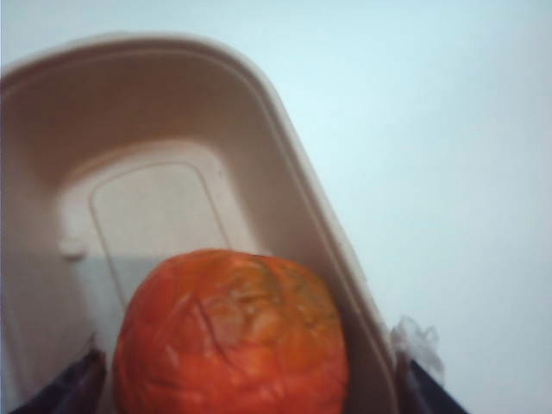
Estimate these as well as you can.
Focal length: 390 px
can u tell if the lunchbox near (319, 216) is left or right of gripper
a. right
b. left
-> a
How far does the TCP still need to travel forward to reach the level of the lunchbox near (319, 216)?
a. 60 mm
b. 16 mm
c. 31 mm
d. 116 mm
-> a
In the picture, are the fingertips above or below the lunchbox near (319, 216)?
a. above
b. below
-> b
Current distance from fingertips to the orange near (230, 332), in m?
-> 0.009 m
